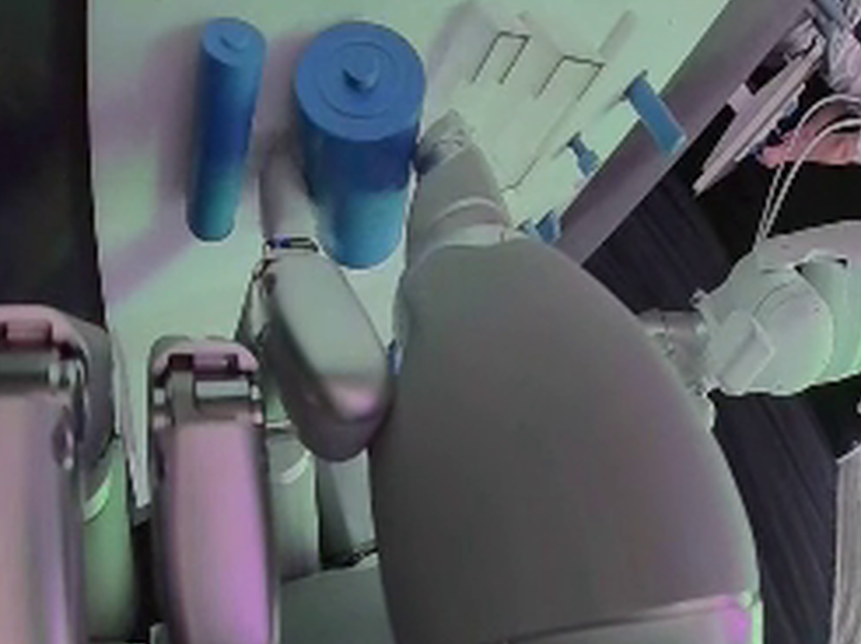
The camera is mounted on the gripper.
What is the distance between the camera and the thick blue cylinder at pixel column 358, row 134? Answer: 10.8 cm.
How much jaw opening does the thick blue cylinder at pixel column 358, row 134 require? Answer: 2.9 cm.
